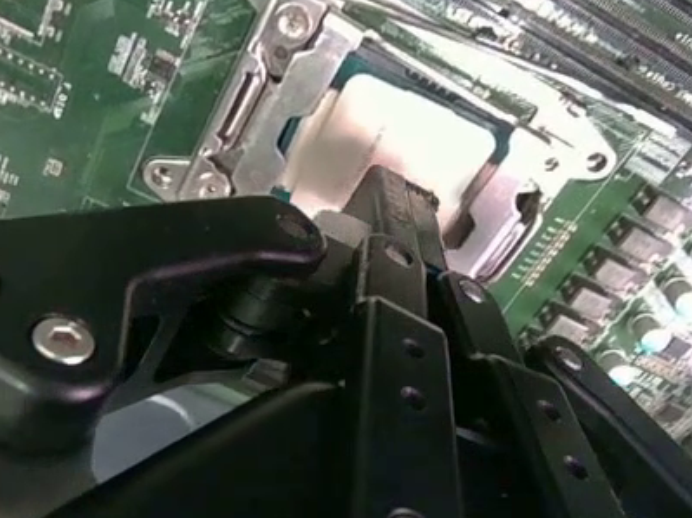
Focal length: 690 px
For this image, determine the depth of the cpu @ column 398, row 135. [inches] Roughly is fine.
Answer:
About 6 inches
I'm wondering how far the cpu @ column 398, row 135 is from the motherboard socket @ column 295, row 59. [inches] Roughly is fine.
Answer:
About 1 inch
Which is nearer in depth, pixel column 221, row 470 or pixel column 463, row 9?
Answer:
Pixel column 221, row 470
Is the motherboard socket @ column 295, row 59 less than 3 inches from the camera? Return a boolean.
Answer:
False
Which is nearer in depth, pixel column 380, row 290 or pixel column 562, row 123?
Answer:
Pixel column 380, row 290
